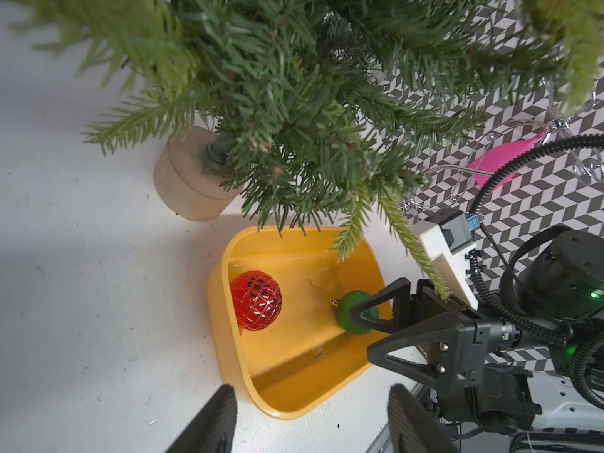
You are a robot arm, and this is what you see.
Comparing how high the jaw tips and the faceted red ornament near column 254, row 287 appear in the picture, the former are lower.
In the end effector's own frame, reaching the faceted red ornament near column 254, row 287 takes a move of 4 cm to the left, 7 cm down and 15 cm forward.
